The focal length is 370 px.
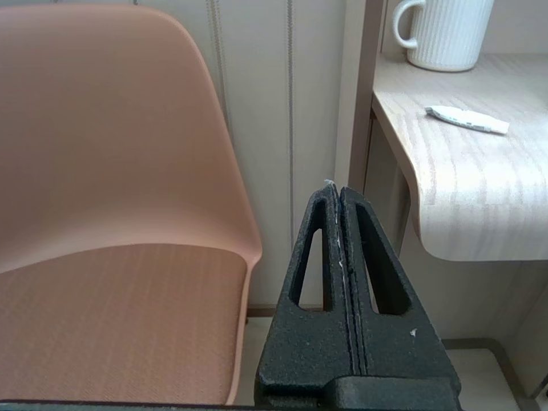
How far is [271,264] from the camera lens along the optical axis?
0.907 meters

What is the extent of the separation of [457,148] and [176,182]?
46.3 centimetres

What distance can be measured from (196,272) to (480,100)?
45.5 cm

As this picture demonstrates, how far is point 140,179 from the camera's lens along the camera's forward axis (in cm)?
64.3

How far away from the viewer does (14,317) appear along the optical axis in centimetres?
55.3

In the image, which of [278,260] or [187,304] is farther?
[278,260]

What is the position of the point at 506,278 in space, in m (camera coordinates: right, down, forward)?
(0.490, 0.154, 0.742)

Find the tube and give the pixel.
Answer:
(466, 120)

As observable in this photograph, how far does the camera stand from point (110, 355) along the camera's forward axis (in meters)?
0.489

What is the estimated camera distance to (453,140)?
1.011ft

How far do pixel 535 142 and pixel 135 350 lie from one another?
50.7cm

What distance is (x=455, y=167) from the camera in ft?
0.918

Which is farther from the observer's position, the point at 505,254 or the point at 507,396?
the point at 507,396

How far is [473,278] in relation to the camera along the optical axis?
77.5cm

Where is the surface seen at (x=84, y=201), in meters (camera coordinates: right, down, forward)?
(-0.321, -0.007, 0.657)

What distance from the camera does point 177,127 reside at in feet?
1.935

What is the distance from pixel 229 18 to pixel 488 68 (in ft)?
1.240

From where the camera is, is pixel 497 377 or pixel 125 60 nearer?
pixel 125 60
